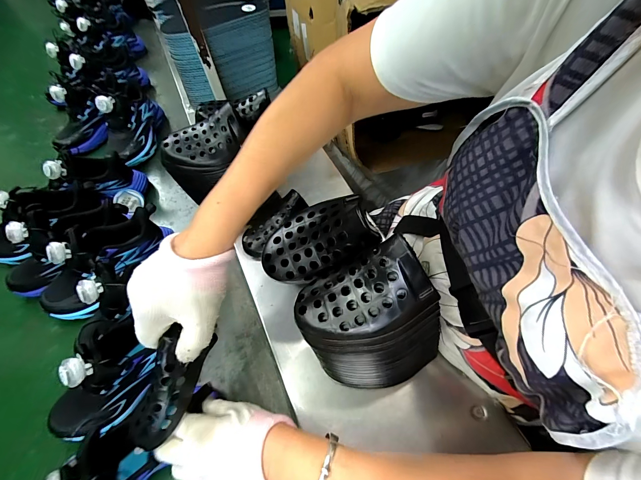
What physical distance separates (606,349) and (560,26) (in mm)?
192

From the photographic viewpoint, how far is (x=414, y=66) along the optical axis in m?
0.237

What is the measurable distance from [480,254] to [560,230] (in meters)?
0.067

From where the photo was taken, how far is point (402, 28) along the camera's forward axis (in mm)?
226

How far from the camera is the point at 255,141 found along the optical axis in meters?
0.262

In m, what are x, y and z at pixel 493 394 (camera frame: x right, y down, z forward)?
(0.206, 0.183, 0.344)

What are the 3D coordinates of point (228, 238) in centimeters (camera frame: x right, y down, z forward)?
(-8.0, -0.1, 25.0)

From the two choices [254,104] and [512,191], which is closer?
[512,191]

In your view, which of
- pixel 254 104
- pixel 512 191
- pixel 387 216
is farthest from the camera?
pixel 387 216

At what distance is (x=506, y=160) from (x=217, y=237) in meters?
0.228

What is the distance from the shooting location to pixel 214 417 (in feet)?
0.924

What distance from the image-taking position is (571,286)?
0.180 m

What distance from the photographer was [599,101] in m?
0.162

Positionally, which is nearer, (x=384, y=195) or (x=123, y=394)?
(x=123, y=394)

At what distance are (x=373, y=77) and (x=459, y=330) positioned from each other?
11.00 inches

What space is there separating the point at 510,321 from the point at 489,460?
13.1 cm

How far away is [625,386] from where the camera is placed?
0.153m

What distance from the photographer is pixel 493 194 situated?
215mm

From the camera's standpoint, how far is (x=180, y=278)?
0.234 meters

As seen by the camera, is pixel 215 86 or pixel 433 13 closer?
pixel 433 13

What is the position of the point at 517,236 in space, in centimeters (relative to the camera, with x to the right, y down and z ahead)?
(13.4, -0.2, 19.7)

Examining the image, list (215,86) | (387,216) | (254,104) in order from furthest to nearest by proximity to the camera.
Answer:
(215,86) > (387,216) > (254,104)

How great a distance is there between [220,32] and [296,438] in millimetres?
691
